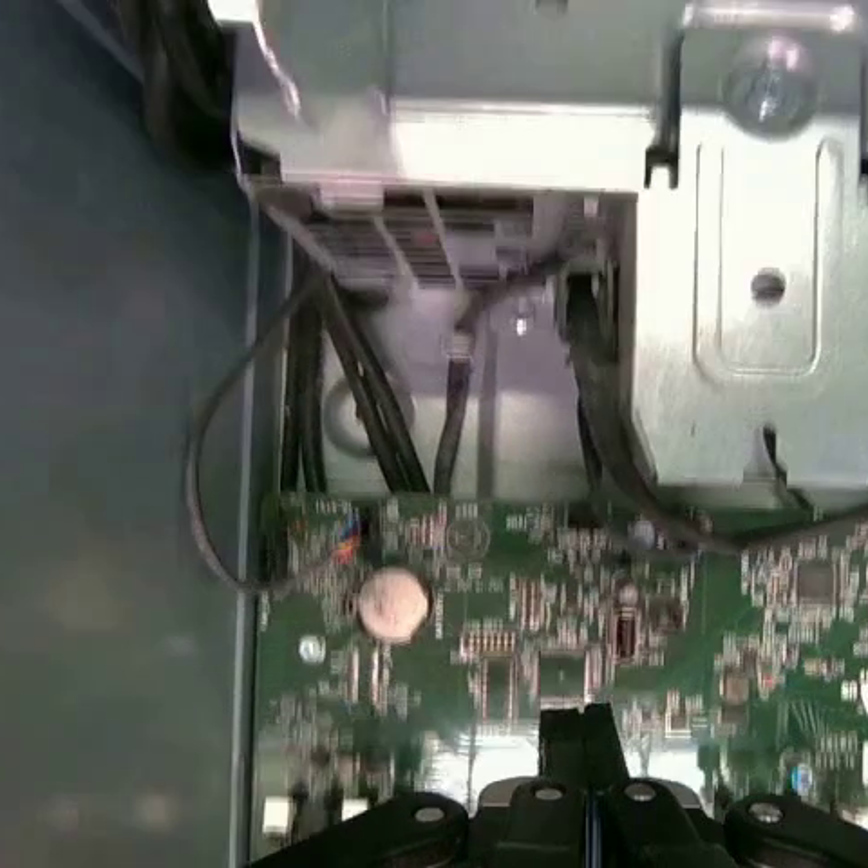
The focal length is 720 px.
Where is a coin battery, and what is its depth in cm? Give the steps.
Location: (391, 603)
Opposite edges: (373, 638), (412, 570)
Size in the image = sqrt((412 - 373)^2 + (638 - 570)^2) = 78 px
True size: about 2.2 cm
Distance from the camera = focal length * true size / size in the image = 720 * 2.2 / 78 = 20.3 cm
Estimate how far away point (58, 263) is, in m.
0.119
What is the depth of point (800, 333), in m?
0.129
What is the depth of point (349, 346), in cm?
21.4
